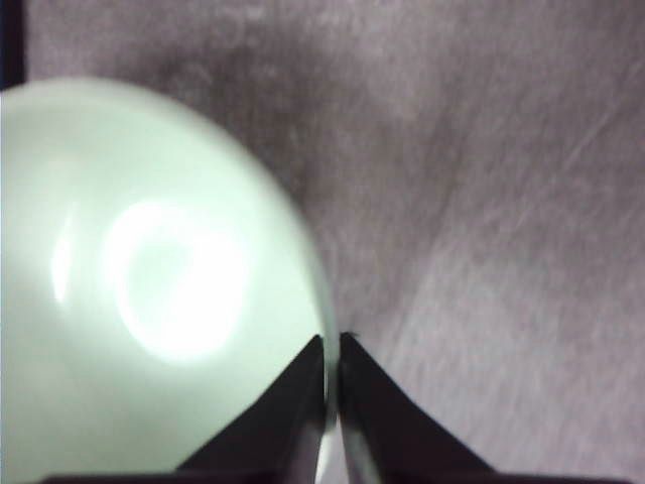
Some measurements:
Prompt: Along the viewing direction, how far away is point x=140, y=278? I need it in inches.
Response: 6.4 in

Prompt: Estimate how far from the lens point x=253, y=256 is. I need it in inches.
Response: 6.1 in

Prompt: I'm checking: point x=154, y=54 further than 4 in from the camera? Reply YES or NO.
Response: YES

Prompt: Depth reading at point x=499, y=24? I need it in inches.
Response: 5.7 in

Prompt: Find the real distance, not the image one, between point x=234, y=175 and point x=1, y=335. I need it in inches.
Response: 3.5 in

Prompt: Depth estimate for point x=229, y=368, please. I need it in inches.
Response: 6.3 in

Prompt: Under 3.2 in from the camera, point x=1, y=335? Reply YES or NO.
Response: NO

